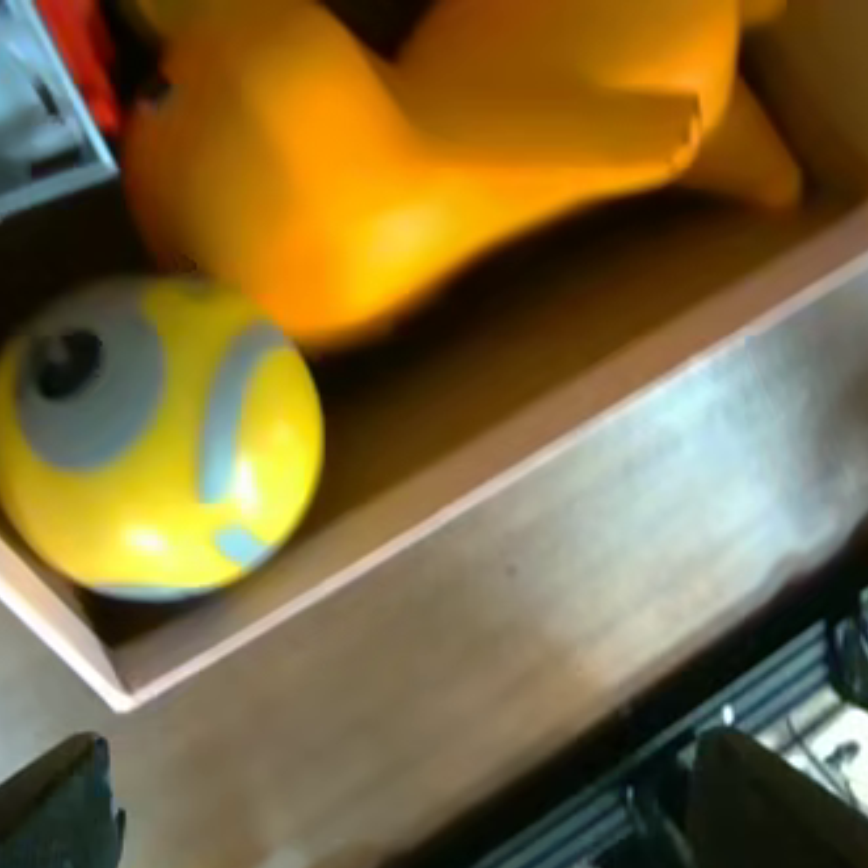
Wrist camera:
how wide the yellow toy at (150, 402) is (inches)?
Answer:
About 2.1 in.
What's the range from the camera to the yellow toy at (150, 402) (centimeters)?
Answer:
About 12.9 cm.
